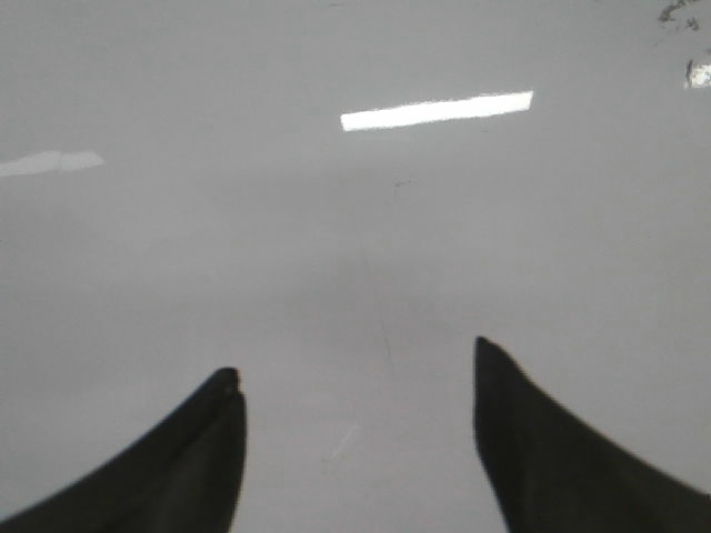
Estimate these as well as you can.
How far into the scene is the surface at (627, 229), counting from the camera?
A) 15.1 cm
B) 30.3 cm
B

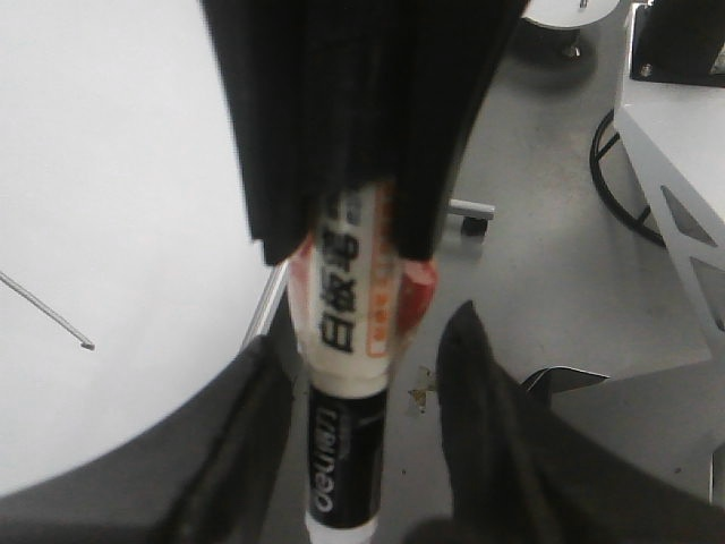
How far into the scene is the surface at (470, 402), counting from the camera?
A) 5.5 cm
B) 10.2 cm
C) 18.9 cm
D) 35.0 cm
B

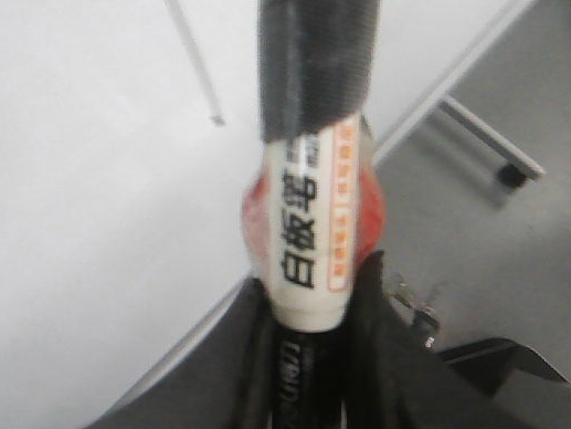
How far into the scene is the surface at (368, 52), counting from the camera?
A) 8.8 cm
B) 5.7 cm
A

